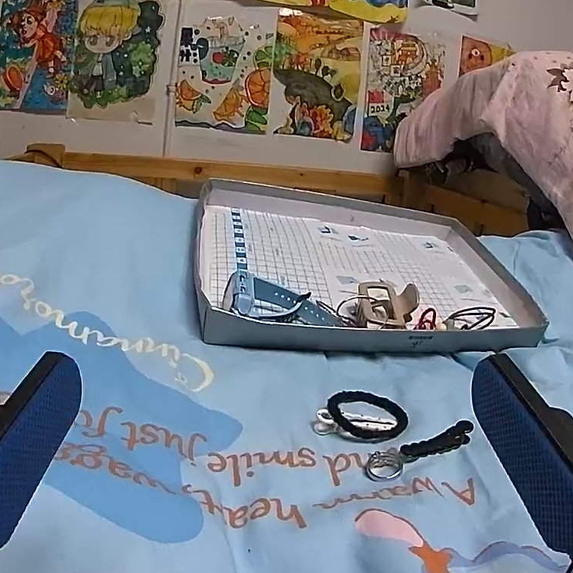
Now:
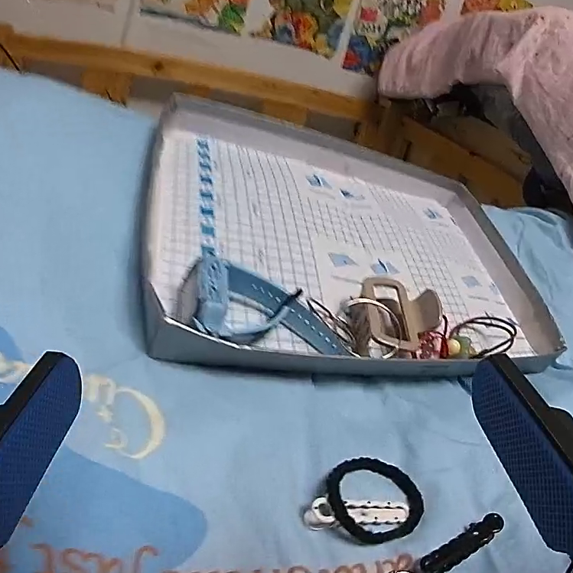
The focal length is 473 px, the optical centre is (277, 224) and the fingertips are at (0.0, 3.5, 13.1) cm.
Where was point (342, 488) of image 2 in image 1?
[341, 408]
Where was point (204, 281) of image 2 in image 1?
[236, 284]
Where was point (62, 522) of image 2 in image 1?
[141, 413]
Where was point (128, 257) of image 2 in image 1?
[186, 284]
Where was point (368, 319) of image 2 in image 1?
[361, 306]
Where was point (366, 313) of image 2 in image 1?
[360, 303]
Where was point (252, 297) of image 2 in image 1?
[275, 300]
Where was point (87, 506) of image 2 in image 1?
[159, 408]
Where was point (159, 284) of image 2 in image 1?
[207, 292]
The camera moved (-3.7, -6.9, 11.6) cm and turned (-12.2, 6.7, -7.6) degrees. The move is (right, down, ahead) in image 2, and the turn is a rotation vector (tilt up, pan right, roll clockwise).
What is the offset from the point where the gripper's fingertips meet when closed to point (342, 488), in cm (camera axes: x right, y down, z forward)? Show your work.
In image 1: (341, 408)
Lens distortion: too large to triangulate
Depth by eye ≈ 20.7 cm
Right of the camera ≈ 3.2 cm
Down from the camera ≈ 13.1 cm
Offset = (right, down, depth) − fingertips = (3.2, 13.1, 20.7) − (0.0, 3.5, 13.1) = (3.2, 9.6, 7.6) cm
Between the fingers? no
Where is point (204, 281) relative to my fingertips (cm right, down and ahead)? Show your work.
In image 1: (236, 284)
Lens distortion: small
Without the rotation = (236, 284) rotated by (12.2, -6.7, 7.6) degrees = (179, 173)
Shift in y = 173 − 281 = -108 px
Pixels from centre = 173 − 224 = -51 px
Depth = (focal length × move down − pixels from centre × move ahead) ÷ shift = (473 × (-6.9) − (-51) × 11.6) ÷ (-108) = (-3263.7 − (-591.6)) ÷ (-108) = -2672.1 ÷ (-108) = 24.7 cm
Right of the camera ≈ -3.9 cm
Down from the camera ≈ 3.1 cm
Offset = (right, down, depth) − fingertips = (-3.9, 3.1, 24.7) − (0.0, 3.5, 13.1) = (-3.9, -0.4, 11.6) cm
Between the fingers? no
